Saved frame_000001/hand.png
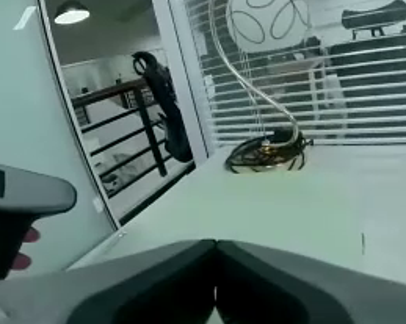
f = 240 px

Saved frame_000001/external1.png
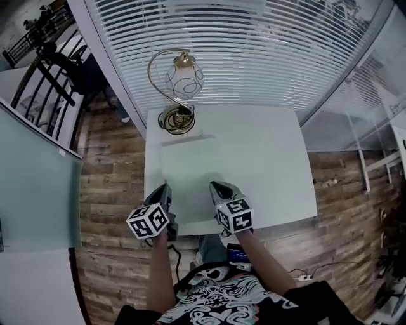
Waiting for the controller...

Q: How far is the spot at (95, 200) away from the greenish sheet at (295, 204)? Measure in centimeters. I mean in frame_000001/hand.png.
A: 129.7 cm
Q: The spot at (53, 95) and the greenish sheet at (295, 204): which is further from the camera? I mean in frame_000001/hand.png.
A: The spot at (53, 95)
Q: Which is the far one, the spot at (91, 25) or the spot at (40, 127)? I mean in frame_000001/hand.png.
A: The spot at (91, 25)
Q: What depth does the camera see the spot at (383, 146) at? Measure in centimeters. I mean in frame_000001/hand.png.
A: 36.7 cm
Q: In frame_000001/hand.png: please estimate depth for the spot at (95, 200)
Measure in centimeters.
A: 135.8 cm
